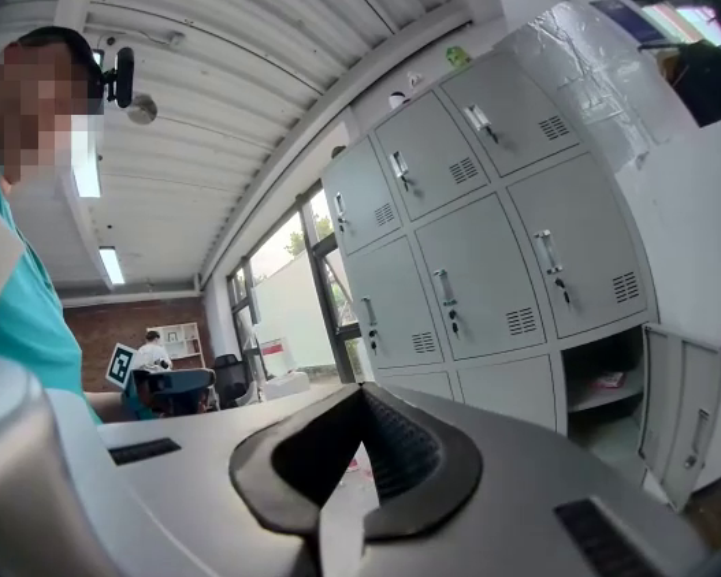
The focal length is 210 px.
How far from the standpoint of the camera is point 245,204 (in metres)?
2.138

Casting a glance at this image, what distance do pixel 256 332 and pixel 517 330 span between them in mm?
1676

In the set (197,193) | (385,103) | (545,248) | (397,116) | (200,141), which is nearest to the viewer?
(545,248)

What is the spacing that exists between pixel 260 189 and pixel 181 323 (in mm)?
3554

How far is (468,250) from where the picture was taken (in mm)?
535

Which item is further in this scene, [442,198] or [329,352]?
[329,352]

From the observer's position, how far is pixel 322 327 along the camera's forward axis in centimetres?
211.5

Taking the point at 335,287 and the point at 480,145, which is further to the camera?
the point at 335,287

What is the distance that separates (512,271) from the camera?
0.467 metres

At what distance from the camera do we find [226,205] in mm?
2289

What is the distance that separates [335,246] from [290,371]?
1.145 m

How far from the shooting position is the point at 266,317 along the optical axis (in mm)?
2835

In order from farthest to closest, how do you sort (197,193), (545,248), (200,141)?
(197,193) > (200,141) > (545,248)

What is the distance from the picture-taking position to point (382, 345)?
730 millimetres

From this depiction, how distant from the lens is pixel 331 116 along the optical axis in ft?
4.415

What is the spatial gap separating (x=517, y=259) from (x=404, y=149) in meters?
0.507

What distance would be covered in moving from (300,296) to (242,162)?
158.1 cm

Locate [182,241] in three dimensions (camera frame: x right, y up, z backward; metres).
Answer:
(-2.747, 0.711, -2.568)

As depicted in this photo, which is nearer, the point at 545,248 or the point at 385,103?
the point at 545,248

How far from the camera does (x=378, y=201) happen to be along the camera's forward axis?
2.314ft

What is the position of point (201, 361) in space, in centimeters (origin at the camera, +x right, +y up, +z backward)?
(-328.4, -153.6, -355.9)

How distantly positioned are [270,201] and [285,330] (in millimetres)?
1403

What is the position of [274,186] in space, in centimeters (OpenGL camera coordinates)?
(-90.3, 106.1, -192.9)
